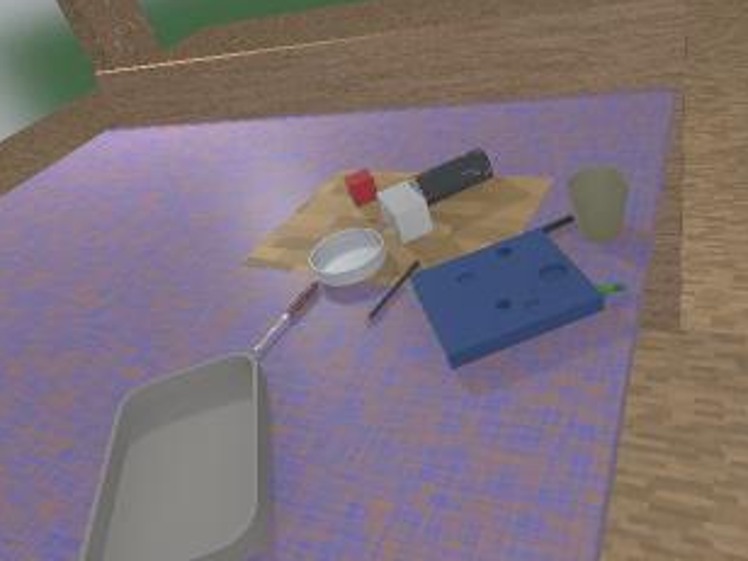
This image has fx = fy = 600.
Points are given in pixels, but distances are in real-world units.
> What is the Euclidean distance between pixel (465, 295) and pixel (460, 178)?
276 millimetres
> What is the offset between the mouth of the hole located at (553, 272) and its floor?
10 millimetres
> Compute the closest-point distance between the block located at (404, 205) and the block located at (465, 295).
113 millimetres
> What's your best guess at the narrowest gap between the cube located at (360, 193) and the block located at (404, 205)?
75 millimetres
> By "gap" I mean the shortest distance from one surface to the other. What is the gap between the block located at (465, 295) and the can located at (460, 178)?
170 millimetres
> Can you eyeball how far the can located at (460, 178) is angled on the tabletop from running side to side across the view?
22 deg
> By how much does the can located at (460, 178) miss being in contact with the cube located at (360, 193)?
68 millimetres
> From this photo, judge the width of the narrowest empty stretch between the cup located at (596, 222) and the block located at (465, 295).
44 millimetres
